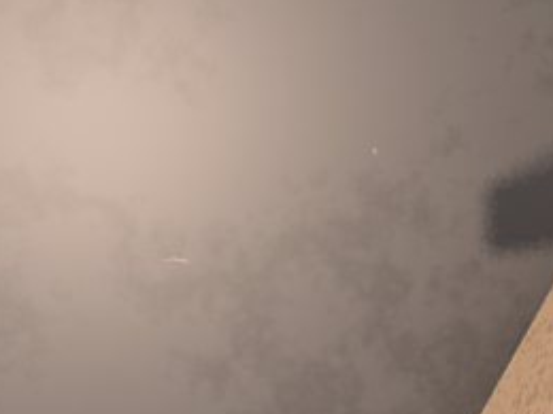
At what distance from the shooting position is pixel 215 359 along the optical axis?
11.38 inches

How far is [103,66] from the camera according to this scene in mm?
277

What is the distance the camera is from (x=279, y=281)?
0.928 feet

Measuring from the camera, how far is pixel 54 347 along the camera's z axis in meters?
0.293

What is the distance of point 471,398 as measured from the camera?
28.3cm
